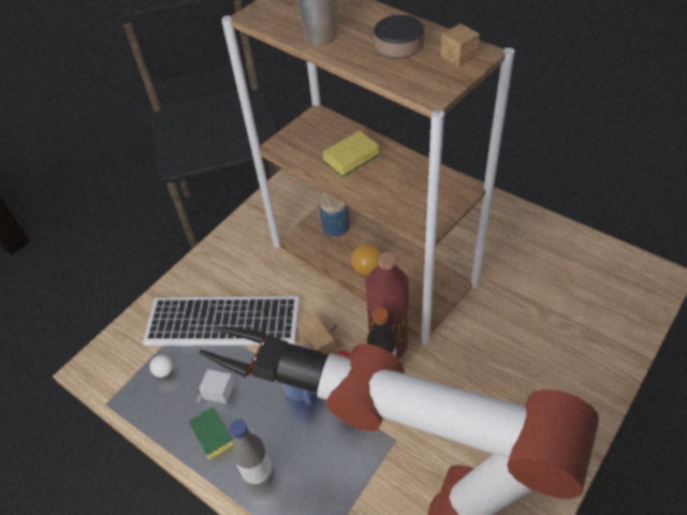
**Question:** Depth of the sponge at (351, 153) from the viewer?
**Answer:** 138 cm

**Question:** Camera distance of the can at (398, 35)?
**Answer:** 107 cm

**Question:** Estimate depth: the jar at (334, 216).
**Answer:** 163 cm

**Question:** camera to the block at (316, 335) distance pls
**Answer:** 144 cm

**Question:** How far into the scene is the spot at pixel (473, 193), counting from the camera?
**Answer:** 132 cm

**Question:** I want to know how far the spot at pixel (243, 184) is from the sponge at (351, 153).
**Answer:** 156 cm

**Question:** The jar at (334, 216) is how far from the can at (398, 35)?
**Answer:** 62 cm

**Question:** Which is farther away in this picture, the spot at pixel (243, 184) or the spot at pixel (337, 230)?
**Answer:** the spot at pixel (243, 184)

